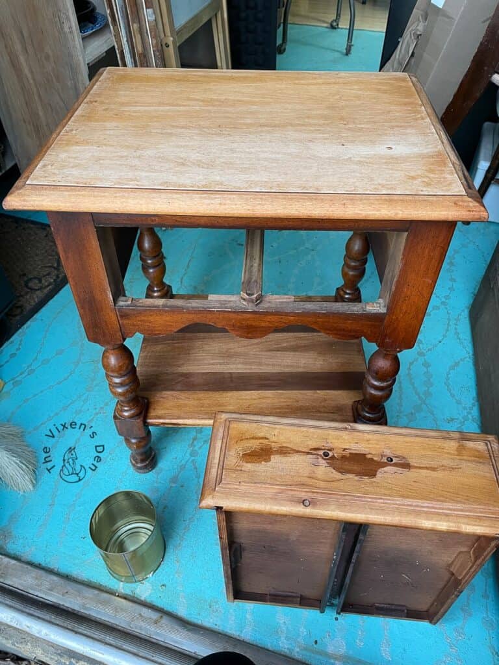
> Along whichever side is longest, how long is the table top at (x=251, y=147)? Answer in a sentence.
I make the table top at (x=251, y=147) about 46.1 centimeters.
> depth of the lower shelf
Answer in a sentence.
It's roughly 109.7 centimeters from the lens.
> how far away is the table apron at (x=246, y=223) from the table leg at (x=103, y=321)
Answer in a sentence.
It's about 23.4 centimeters.
